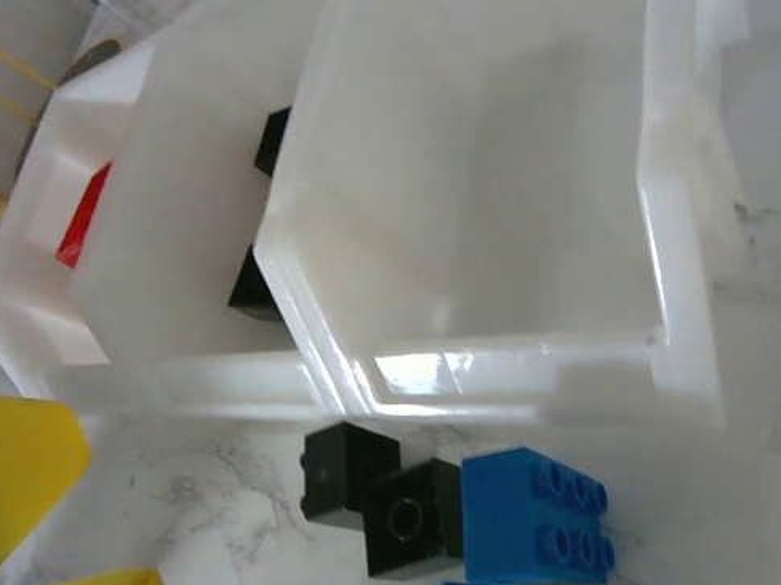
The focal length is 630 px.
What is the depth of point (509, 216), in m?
0.246
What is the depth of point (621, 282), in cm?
21.1
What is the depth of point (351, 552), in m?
0.238
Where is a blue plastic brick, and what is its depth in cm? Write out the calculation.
Position in the image: (533, 510)
Endpoints: (538, 454), (538, 584)
Apparent size = 584 − 454 = 130 px
True size ≈ 3.2 cm
Distance from the camera = focal length × true size ÷ apparent size = 630 × 3.2 ÷ 130 = 15.5 cm
